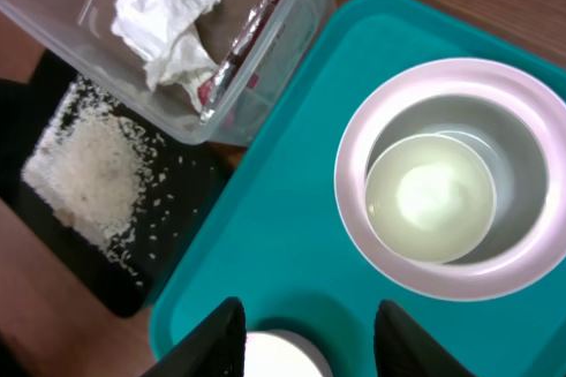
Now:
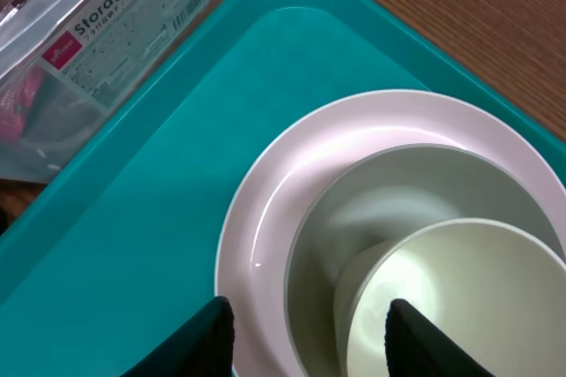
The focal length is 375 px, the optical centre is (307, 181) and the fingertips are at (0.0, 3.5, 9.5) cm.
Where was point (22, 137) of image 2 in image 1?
[234, 124]
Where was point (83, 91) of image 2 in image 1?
[260, 96]
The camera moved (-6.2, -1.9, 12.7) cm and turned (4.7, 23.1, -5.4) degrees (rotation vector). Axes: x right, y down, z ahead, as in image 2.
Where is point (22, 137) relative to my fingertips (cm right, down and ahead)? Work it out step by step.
Match in image 1: (234, 124)
Lens distortion: small, but the parallax is too slight for a reliable depth
Depth by eye ≈ 14.2 cm
Right of the camera = (x - centre x) · depth / focal length = (22 - 307) · 14.2 / 375 = -10.8 cm
Down from the camera = (y - centre y) · depth / focal length = (137 - 181) · 14.2 / 375 = -1.7 cm
Offset = (right, down, depth) - fingertips = (-10.8, -1.7, 14.2) - (0.0, 3.5, 9.5) = (-10.8, -5.2, 4.7) cm
Between the fingers? no
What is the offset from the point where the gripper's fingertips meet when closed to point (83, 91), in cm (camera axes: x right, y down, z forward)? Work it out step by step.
Match in image 1: (260, 96)
Lens distortion: small, but the parallax is too slight for a reliable depth
Depth by eye ≈ 15.3 cm
Right of the camera = (x - centre x) · depth / focal length = (83 - 307) · 15.3 / 375 = -9.1 cm
Down from the camera = (y - centre y) · depth / focal length = (91 - 181) · 15.3 / 375 = -3.7 cm
Offset = (right, down, depth) - fingertips = (-9.1, -3.7, 15.3) - (0.0, 3.5, 9.5) = (-9.1, -7.2, 5.8) cm
Between the fingers? no
